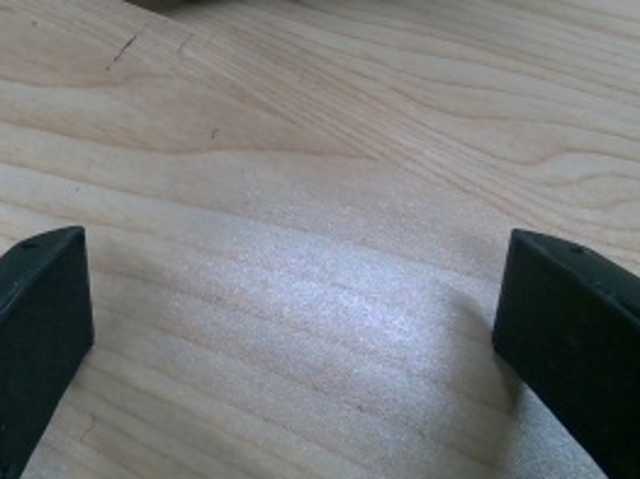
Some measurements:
depth from camera for point (198, 254)
Use inches. 4.2 in
I need to know which is nearer the camera, point (417, 356) or point (225, 27). Point (417, 356)
Estimate the distance between the camera and point (568, 115). Use inches. 5.4 in
Tell me: point (227, 198) or point (127, 380), which is nearer the camera? Point (127, 380)
what depth is point (147, 98) at
Use inches. 4.9 in
Let me check the distance from point (417, 356) to point (568, 115). Use inches. 3.0 in
Give the 3D distance separating point (225, 27) and point (127, 380). Use inches. 3.8 in
